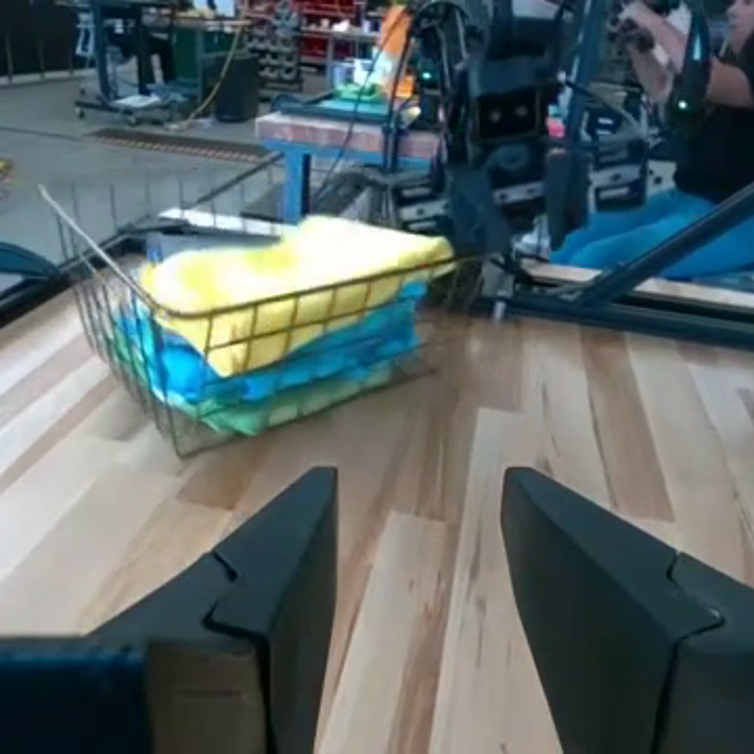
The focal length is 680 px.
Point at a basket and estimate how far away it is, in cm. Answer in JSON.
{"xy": [231, 369], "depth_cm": 43.4}
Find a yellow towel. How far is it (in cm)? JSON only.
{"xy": [208, 290], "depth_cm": 44.8}
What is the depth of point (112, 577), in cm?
34.7
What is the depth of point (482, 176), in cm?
49.9
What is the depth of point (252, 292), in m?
0.451
